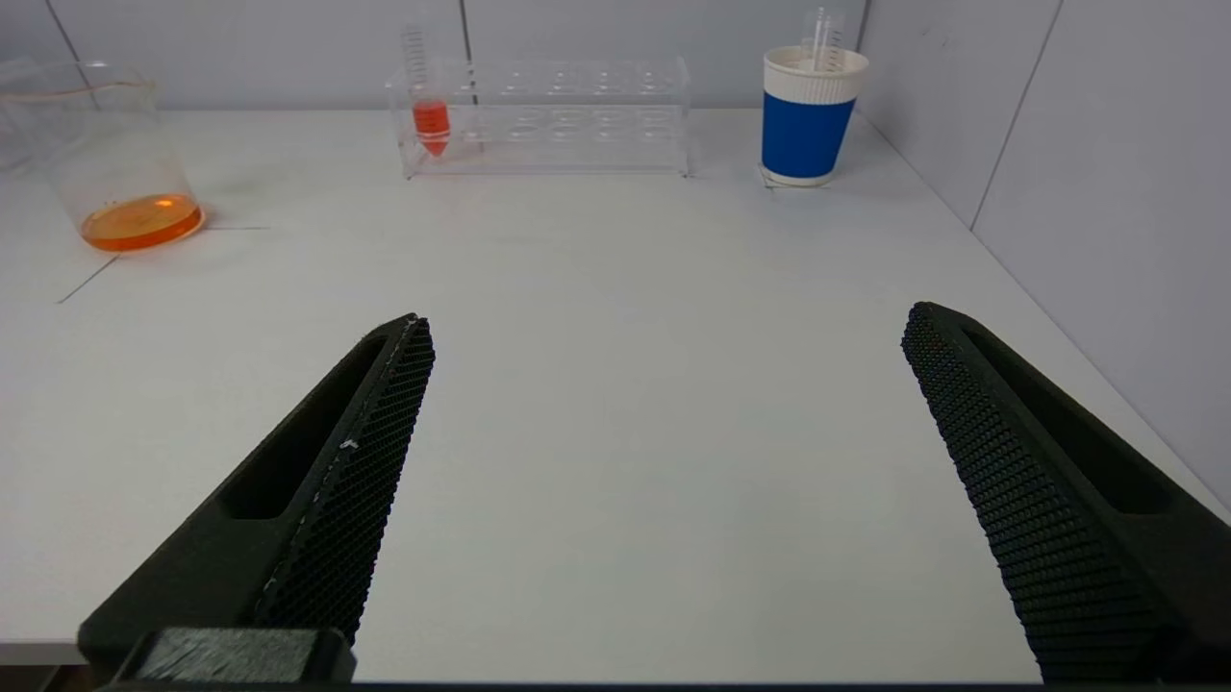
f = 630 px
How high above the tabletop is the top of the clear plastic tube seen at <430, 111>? 97 millimetres
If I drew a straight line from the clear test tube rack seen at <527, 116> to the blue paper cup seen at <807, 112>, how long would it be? 230 millimetres
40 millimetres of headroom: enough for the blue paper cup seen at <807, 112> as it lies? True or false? False
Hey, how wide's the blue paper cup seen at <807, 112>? 64 millimetres
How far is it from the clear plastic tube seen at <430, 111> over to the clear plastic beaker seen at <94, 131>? 215 millimetres
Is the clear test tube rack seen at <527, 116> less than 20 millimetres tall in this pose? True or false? False
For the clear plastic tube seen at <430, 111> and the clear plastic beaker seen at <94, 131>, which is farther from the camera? The clear plastic tube
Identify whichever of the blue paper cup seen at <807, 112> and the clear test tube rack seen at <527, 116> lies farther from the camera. The clear test tube rack
